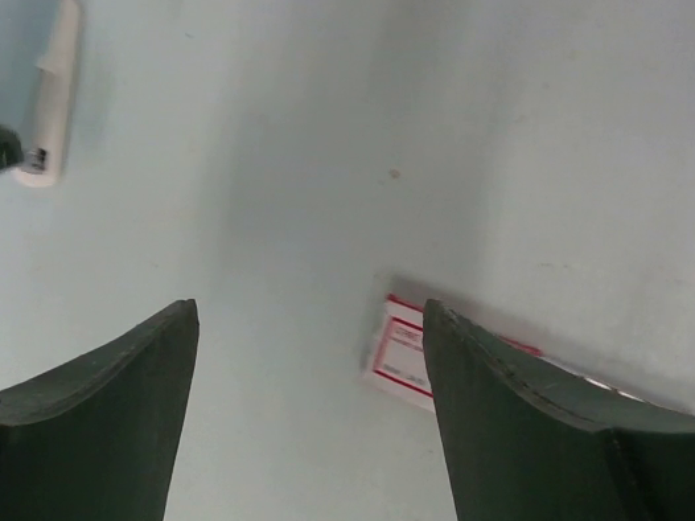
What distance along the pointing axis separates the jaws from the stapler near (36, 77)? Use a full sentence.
The axial distance from the jaws to the stapler near (36, 77) is 17.8 centimetres.

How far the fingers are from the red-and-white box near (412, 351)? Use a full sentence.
The distance separating the red-and-white box near (412, 351) from the fingertips is 8.6 centimetres.

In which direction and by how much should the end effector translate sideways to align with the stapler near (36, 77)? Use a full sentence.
The horizontal offset in the image from the tool tip to the stapler near (36, 77) is 15.4 centimetres to the left.

